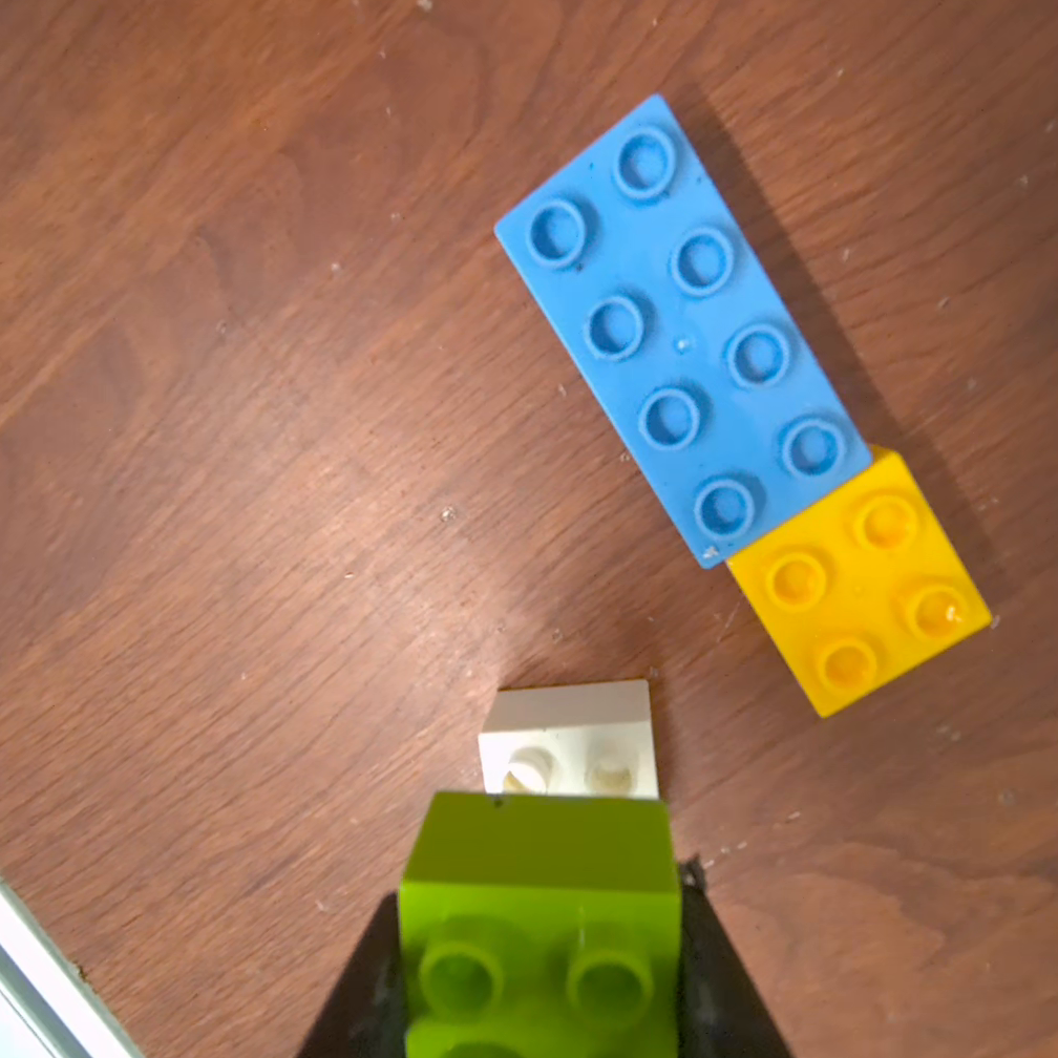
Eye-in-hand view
Not the pixel distance, the real one: how far is the yellow brick located at 859,584 from the lime green brick located at 544,961?
=> about 7.1 cm
Quick check: the yellow brick located at 859,584 wider than 2 cm?
=> yes
From this vantage point, how far off is the white brick located at 570,746?
=> about 12.7 cm
